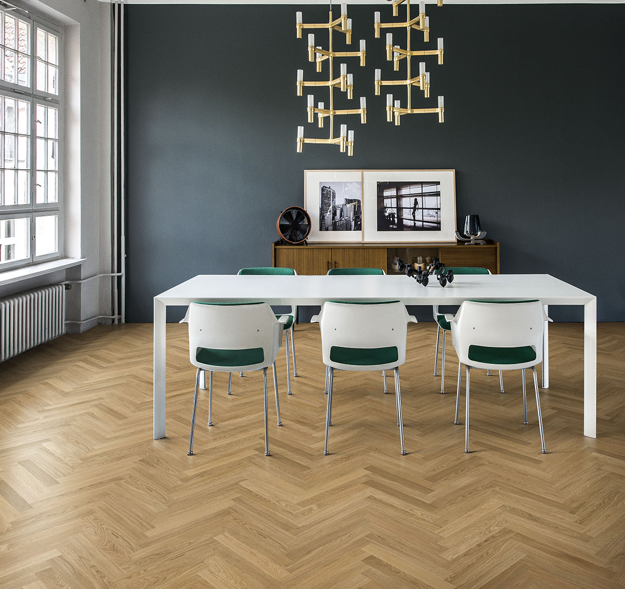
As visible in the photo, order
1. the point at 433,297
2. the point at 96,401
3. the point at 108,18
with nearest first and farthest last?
the point at 433,297 → the point at 96,401 → the point at 108,18

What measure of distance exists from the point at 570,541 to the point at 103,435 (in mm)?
2663

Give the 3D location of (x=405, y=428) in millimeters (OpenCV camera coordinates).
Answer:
(598, 858, 3805)

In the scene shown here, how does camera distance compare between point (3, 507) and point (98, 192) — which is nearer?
point (3, 507)

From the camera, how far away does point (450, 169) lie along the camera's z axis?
7.14 m

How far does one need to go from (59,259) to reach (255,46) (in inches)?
132

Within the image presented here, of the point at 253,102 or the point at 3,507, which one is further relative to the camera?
the point at 253,102

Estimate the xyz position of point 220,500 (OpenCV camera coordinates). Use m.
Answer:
(-0.44, 0.99, 2.85)

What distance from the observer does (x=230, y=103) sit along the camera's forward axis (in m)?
7.09

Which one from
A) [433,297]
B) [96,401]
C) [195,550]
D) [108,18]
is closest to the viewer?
[195,550]

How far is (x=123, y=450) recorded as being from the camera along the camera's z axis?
11.3ft

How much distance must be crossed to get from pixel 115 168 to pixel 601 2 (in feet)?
19.7

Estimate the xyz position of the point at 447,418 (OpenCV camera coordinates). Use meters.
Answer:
(0.90, 0.83, 3.97)

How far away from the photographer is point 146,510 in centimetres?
275

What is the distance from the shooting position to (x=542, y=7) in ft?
22.9

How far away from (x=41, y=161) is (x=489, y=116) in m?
5.06

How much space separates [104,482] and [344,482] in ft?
4.02

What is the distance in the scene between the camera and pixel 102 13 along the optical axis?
22.6 feet

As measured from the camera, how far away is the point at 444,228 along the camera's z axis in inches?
281

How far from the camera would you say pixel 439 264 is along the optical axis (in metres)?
4.25

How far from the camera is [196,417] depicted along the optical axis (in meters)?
3.93

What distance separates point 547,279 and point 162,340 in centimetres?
289
